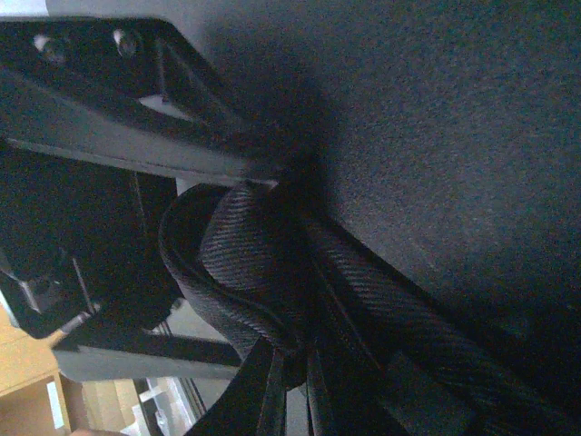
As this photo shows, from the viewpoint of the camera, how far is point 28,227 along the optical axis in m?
0.10

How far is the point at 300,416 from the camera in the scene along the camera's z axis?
12.9cm

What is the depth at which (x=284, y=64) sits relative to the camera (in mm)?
84

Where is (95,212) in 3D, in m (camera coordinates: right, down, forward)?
(-0.065, -0.002, 0.119)

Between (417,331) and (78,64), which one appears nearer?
(417,331)

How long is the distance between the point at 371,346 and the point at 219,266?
0.04m

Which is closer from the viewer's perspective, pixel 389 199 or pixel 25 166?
pixel 389 199

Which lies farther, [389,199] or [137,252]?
[137,252]

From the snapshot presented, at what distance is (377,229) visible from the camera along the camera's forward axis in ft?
0.24

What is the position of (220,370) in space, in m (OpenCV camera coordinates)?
(-0.018, 0.041, 0.096)

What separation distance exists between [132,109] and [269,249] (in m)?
0.04

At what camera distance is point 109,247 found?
0.420ft

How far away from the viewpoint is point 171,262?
9.0 centimetres

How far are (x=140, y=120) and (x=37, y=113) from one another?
0.02 meters

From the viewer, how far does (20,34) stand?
0.282ft

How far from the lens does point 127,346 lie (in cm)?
10.9

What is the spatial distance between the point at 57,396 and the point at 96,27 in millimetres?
2707

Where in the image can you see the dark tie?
(390, 318)
